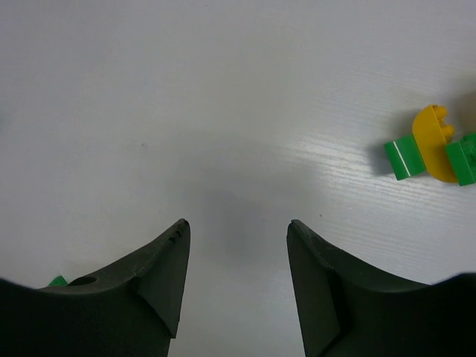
lateral move to align with the yellow lego = 15cm to the right.
the yellow lego depth estimate = 22cm.
